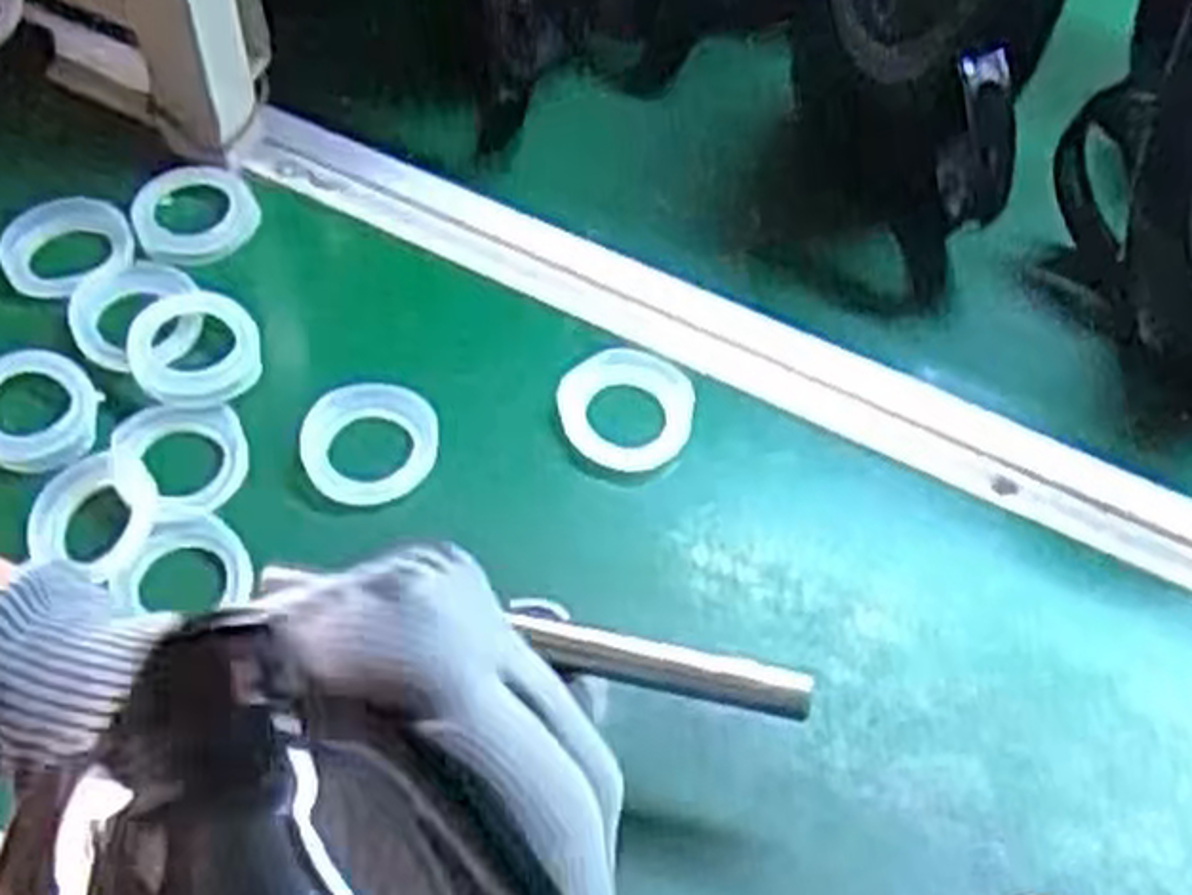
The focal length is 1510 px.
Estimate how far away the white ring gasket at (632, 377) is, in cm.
66.9
